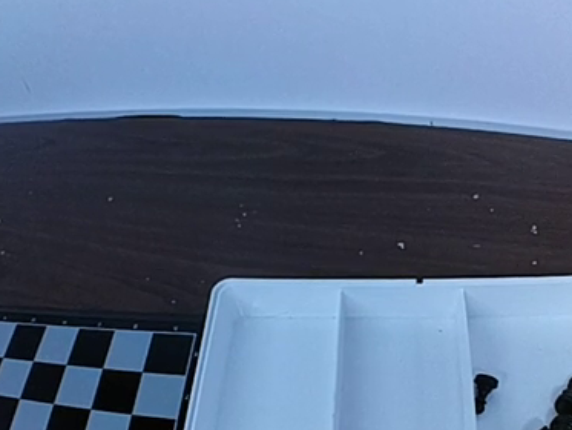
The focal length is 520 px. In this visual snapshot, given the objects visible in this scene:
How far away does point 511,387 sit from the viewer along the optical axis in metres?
0.296

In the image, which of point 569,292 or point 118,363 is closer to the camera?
point 569,292

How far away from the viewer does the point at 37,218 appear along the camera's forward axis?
49.0 cm

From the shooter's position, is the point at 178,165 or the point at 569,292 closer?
the point at 569,292

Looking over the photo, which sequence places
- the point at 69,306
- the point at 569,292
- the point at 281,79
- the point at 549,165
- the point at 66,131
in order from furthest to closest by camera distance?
the point at 66,131, the point at 281,79, the point at 549,165, the point at 69,306, the point at 569,292

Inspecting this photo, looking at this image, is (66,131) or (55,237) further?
(66,131)

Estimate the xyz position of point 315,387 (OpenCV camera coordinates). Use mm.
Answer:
(18, 111, 321)

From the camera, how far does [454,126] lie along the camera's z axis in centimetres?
51.0

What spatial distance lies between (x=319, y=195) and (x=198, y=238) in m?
0.111

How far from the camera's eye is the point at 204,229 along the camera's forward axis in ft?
1.454

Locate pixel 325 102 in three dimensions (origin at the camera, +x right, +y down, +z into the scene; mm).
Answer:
(42, -122, 553)

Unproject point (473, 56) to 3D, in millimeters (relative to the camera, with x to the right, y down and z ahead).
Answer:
(180, -158, 471)

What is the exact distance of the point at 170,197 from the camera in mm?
480

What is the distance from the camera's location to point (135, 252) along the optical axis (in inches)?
17.13

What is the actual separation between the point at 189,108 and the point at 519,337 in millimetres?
441

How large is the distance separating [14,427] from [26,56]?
479mm

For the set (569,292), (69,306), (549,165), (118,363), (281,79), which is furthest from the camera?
(281,79)

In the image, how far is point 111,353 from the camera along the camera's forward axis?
0.346 meters

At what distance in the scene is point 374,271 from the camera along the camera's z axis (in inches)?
15.19

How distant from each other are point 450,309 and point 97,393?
0.248 meters

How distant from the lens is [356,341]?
340 millimetres

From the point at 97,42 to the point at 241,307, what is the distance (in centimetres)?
38.9

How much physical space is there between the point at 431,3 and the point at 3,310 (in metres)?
0.464
